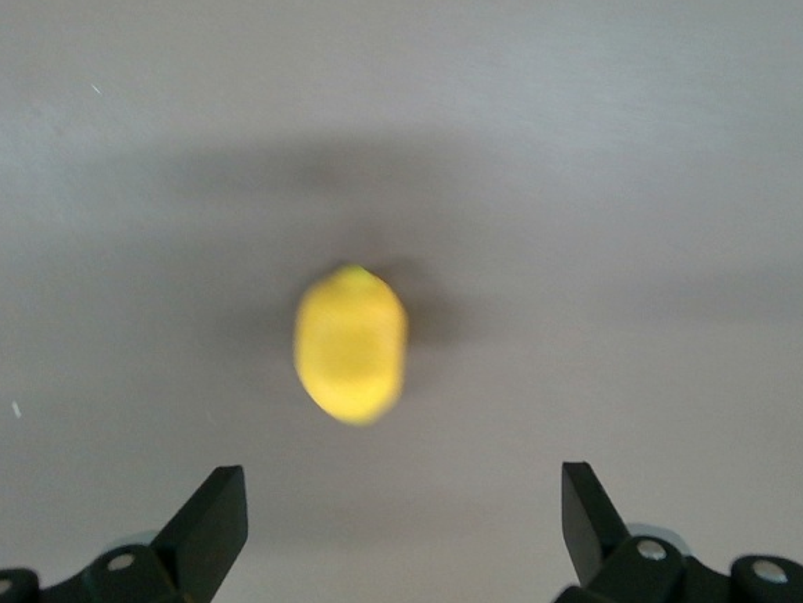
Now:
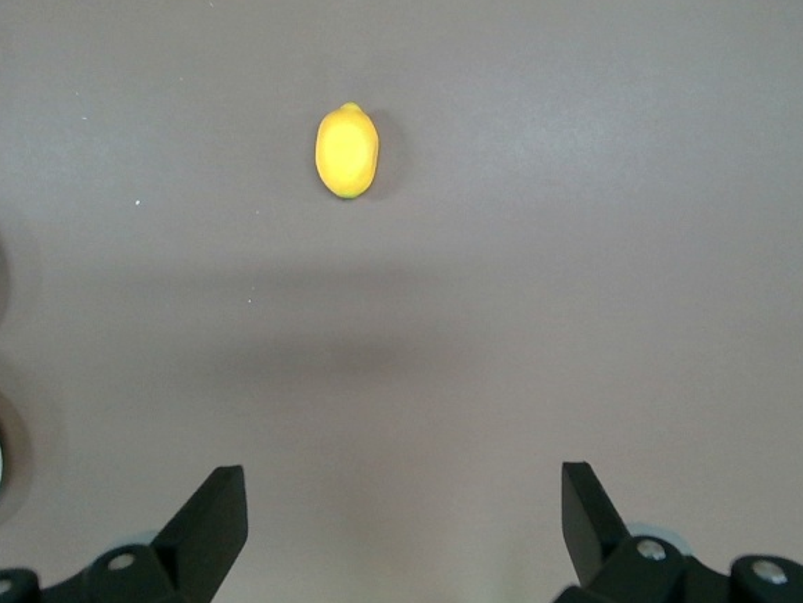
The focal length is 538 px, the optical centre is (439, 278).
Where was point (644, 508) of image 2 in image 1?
out of view
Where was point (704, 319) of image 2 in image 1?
out of view
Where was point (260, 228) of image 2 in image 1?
[215, 443]
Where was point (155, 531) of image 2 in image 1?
on the gripper
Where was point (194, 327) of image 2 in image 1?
hidden
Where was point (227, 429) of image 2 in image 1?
out of view
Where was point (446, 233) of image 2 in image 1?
[511, 445]
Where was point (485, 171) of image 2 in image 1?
[575, 352]
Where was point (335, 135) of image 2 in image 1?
[326, 343]
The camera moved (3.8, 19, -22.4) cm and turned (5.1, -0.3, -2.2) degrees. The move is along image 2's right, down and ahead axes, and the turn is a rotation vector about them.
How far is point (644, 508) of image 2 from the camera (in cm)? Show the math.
Same point in image 1: out of view, so can't triangulate
Depth: about 60.7 cm
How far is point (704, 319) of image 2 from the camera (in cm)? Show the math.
Same point in image 1: out of view, so can't triangulate
Depth: about 57.2 cm
